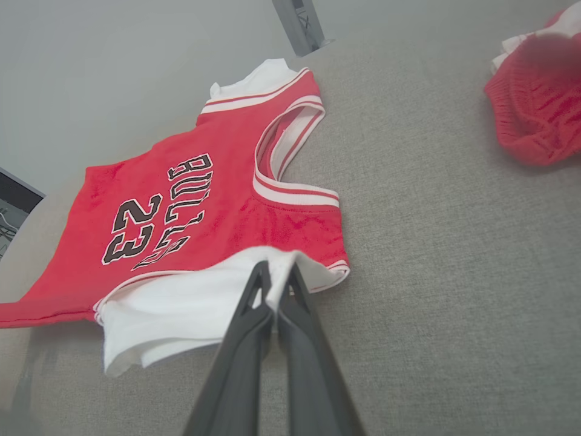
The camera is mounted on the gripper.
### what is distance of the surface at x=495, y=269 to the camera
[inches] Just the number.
6.8

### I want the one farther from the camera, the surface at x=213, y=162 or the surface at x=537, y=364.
surface at x=213, y=162

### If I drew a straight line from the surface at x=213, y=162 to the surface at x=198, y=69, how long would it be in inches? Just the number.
19.0

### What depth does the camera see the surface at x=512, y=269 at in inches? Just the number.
6.7

